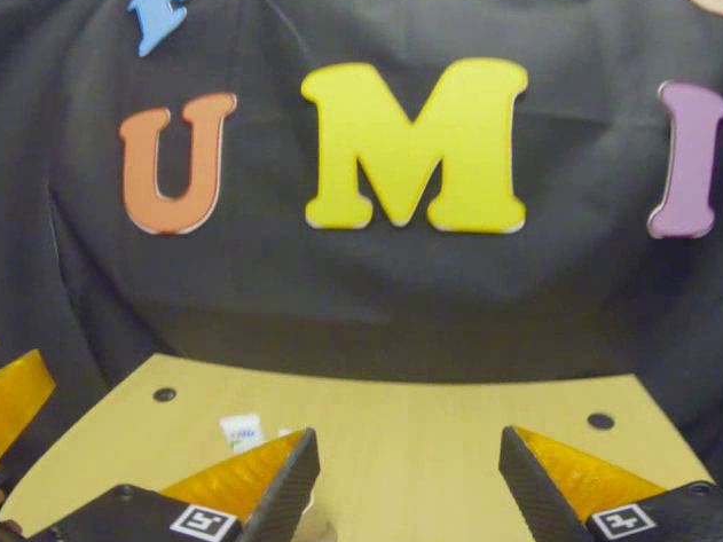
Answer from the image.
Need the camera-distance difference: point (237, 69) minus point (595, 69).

It's 131 mm deeper.

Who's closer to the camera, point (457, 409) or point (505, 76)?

Going with point (505, 76).

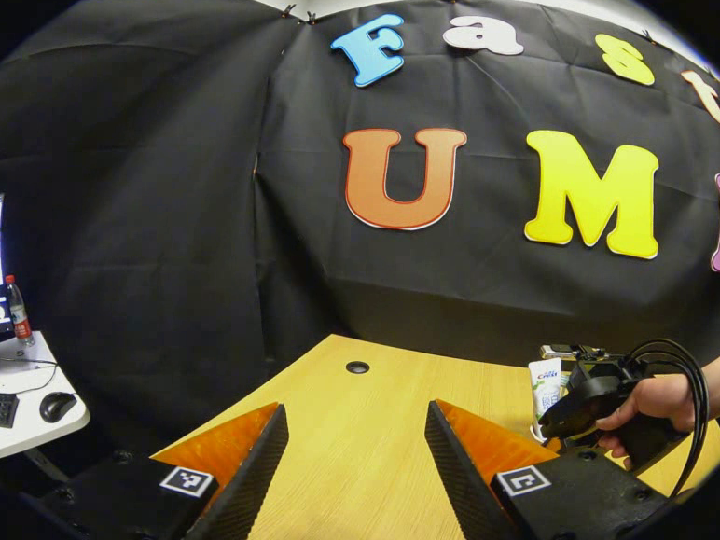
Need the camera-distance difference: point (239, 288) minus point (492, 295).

It's 116 mm deeper.

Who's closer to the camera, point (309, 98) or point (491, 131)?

Going with point (491, 131).

